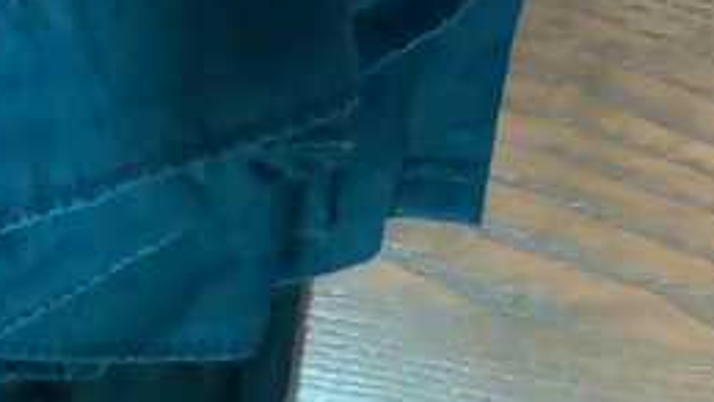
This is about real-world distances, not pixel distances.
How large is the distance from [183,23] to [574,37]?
0.448 feet

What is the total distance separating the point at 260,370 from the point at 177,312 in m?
0.051

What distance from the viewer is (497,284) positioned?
262mm

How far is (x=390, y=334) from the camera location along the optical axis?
10.40 inches

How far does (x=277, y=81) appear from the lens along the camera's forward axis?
0.524ft

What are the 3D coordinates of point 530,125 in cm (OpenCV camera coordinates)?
(5.1, -2.2, 26.0)

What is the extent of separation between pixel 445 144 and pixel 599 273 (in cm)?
6.0

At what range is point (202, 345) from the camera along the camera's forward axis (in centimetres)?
20.5

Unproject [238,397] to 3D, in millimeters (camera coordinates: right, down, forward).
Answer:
(-30, 52, 245)

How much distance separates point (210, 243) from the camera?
0.658 feet

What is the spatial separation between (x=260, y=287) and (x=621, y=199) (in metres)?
0.114

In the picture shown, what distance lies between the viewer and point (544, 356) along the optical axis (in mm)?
261

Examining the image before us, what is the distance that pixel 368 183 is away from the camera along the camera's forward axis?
23.1 cm

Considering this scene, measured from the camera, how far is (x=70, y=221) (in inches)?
7.39

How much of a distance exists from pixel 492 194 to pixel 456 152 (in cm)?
1.7

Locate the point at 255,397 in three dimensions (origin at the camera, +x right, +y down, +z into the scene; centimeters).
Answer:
(-2.6, 5.3, 24.8)

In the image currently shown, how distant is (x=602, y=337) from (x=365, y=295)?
0.234 ft

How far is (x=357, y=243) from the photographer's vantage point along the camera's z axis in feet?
0.765
